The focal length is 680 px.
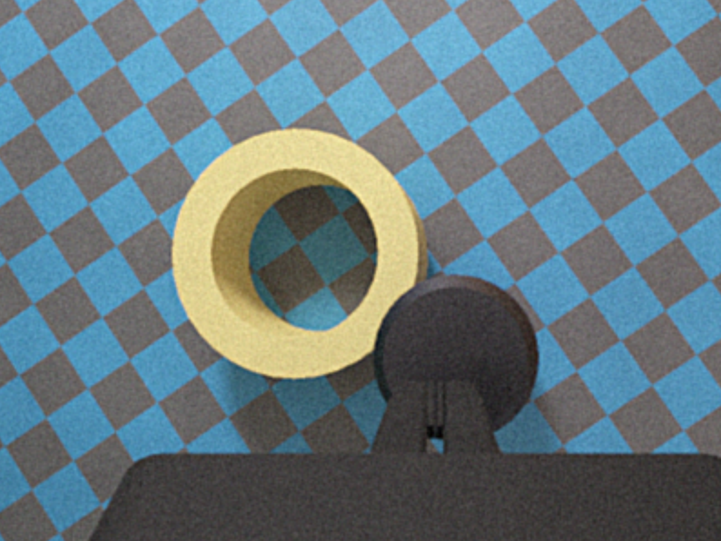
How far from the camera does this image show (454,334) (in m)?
0.211

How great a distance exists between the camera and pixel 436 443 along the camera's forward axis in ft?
1.128

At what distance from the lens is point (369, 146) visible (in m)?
0.355

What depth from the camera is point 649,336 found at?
0.325 metres

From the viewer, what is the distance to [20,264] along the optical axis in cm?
38.9

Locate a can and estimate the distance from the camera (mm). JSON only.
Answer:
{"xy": [460, 344], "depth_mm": 211}

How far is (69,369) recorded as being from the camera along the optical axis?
382 mm

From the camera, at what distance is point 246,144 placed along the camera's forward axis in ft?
1.039

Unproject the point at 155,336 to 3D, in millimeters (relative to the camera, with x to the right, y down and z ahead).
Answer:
(-104, 35, 374)

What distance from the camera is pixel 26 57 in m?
0.392
